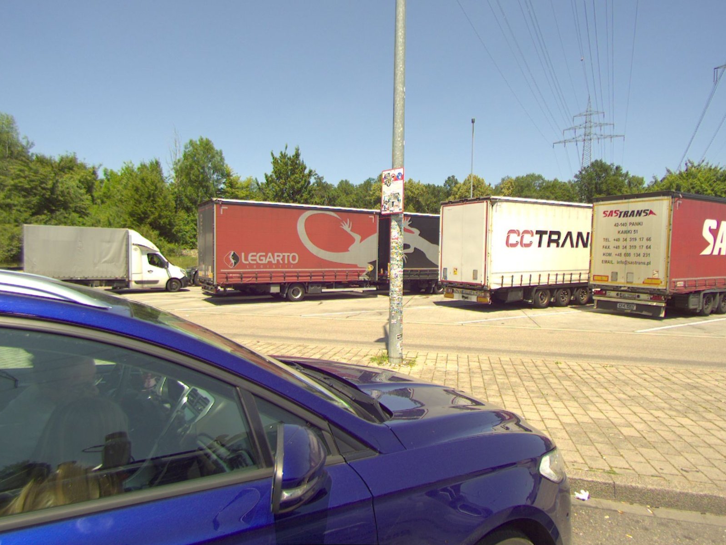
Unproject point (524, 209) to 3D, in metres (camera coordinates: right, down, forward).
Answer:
(6.00, -2.28, 17.09)

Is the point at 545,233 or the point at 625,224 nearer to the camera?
the point at 625,224

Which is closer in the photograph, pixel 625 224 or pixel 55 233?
pixel 625 224

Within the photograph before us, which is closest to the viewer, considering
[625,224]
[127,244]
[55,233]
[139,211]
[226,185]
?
[625,224]

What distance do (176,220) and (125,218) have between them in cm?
523

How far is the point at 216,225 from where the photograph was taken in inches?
670

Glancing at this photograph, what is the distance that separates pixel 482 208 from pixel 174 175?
3686 cm

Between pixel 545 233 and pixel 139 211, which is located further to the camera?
pixel 139 211

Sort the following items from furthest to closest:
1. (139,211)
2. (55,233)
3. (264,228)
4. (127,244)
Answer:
(139,211), (127,244), (55,233), (264,228)

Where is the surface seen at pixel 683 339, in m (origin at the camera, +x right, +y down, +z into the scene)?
(7.33, 1.47, 10.71)

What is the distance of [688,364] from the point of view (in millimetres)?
7525

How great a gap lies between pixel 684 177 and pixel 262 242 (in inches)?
1509

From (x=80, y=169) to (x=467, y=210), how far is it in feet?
136

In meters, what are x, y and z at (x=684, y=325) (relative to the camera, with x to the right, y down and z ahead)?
(9.15, 1.46, 13.31)

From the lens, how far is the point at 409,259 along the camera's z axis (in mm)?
22383

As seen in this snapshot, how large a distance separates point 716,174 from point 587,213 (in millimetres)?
30796

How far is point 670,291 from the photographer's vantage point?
16137mm

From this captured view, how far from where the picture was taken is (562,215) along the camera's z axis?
60.5 feet

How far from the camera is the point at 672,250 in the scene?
15.3 metres

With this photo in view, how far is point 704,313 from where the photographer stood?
52.8 ft

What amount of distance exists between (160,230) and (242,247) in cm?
2331

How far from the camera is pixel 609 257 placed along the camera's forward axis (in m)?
16.2

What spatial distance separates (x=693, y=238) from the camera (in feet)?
51.7
